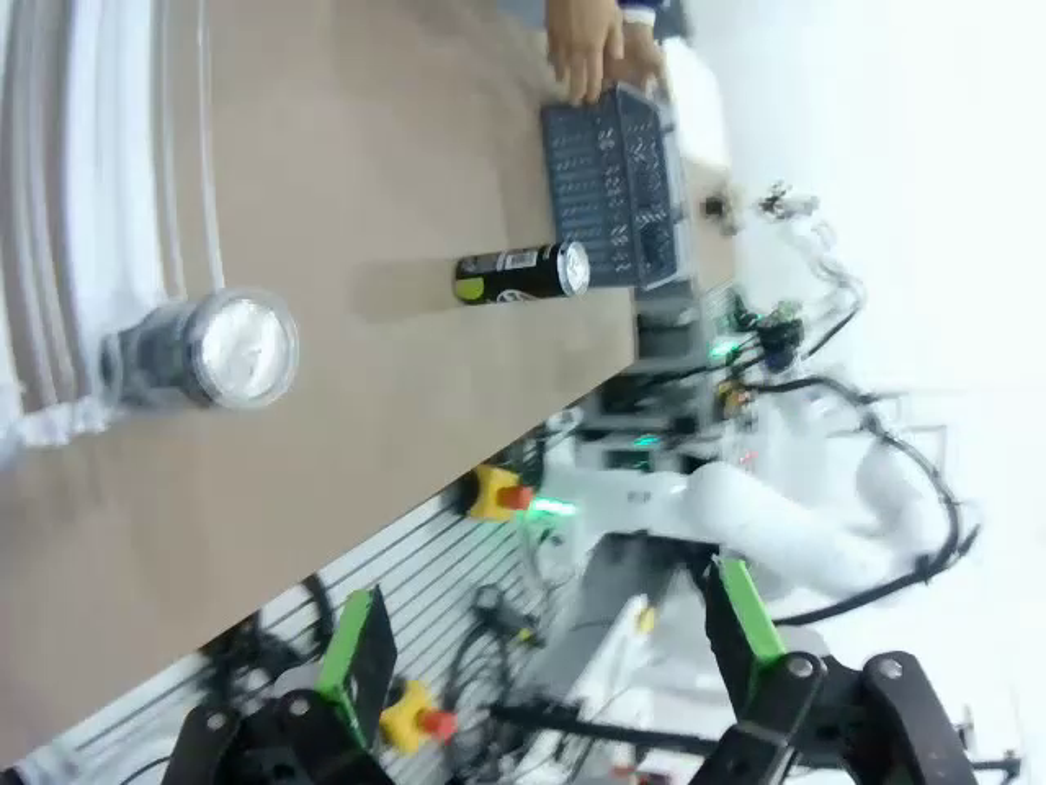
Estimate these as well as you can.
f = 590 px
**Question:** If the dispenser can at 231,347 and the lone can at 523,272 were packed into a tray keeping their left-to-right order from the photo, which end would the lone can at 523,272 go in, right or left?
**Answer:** Right.

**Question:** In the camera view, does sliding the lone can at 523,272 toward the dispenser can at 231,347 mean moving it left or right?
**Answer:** Left.

